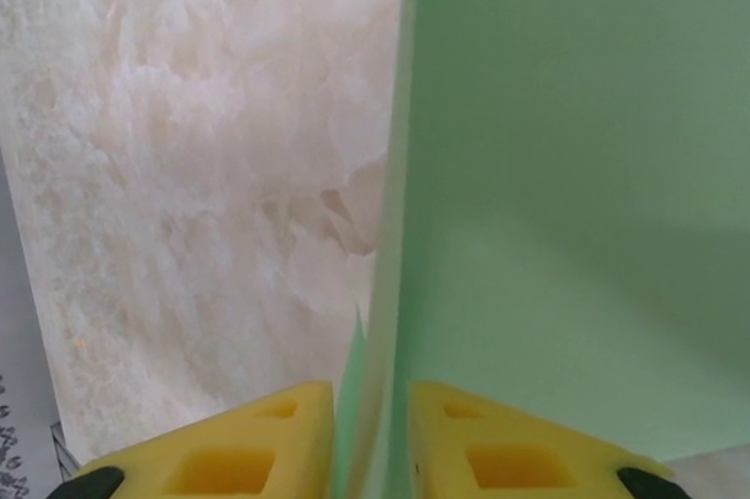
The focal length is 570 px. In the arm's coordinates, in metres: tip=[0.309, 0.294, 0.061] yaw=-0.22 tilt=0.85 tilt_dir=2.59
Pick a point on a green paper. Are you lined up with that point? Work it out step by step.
Green paper: at (618, 271)
Going straight down, the gripper lands at: (529, 322)
Error right in the image ~ 0.018 m
Error up in the image ~ 0.016 m
Image right, in the arm's axes = (cos(yaw), sin(yaw)) = (cos(-0.22), sin(-0.22)) = (0.976, -0.218)
Image up, in the arm's axes = (-sin(yaw), cos(yaw)) = (0.218, 0.976)
Move = error right * image right + error up * image up = 0.018 * (0.976, -0.218) + 0.016 * (0.218, 0.976) = (0.021, 0.012) m
Goal = tip + move = (0.309, 0.294) + (0.021, 0.012) = (0.330, 0.306) m
Distance to move = sqrt(0.021**2 + 0.012**2) = 0.024 m
Lined up (within 0.02 m)? 0.024 >= 0.02, so no
